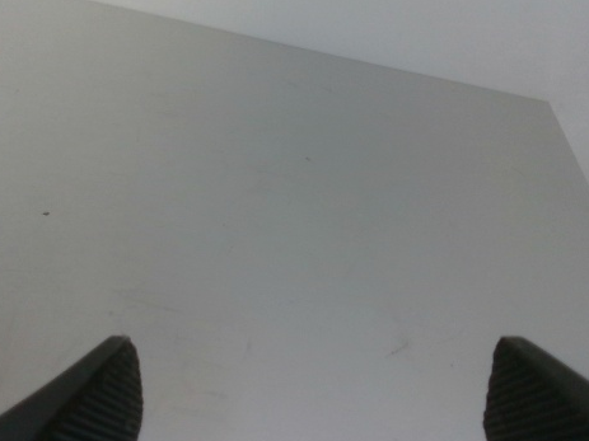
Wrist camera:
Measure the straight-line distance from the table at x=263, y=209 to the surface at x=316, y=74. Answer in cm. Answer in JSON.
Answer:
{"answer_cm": 23.2}
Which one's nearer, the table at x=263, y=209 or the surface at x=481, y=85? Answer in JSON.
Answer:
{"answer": "table at x=263, y=209"}
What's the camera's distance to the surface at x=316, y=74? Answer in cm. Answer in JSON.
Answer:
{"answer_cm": 56.3}
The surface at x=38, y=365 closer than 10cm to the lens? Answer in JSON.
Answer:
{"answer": false}
